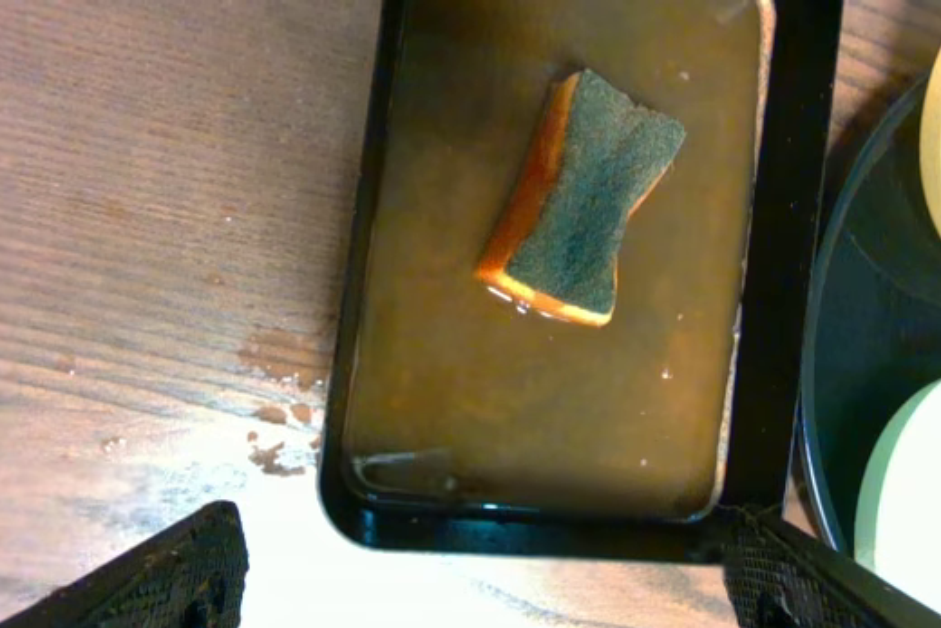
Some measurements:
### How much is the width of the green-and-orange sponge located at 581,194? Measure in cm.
~4.7 cm

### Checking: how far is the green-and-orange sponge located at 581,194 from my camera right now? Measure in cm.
~22.8 cm

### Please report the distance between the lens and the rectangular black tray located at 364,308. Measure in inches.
~9.4 in

